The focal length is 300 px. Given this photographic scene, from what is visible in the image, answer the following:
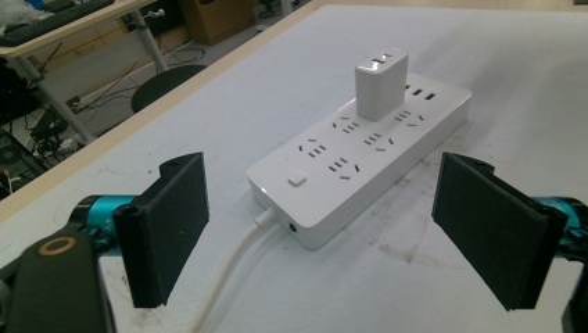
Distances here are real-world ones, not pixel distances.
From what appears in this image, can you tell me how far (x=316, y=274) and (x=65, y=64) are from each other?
1.84m

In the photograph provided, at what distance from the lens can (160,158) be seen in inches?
13.51

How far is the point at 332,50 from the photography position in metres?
0.47

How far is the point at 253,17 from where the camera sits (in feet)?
9.24

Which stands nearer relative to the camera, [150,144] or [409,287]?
[409,287]

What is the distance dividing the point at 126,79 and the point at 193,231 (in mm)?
2700

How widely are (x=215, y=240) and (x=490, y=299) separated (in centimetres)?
19.6

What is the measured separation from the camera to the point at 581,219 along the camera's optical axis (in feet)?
0.23

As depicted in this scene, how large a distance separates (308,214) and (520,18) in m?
0.47

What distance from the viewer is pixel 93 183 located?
1.086 feet

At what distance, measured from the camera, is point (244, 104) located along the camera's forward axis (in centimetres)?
39.8

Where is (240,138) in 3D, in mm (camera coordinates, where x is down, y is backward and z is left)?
(-31, -344, 60)

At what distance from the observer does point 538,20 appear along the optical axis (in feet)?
1.41

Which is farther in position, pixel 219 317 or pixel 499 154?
pixel 499 154

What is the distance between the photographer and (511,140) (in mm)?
271

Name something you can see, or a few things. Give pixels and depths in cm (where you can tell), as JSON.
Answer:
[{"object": "power strip", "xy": [361, 163], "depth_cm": 24.2}, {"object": "charger block", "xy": [380, 83], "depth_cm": 25.3}, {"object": "cord", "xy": [226, 267]}]

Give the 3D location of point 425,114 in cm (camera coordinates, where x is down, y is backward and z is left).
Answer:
(-4.6, -27.2, -12.0)

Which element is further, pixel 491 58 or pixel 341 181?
pixel 491 58
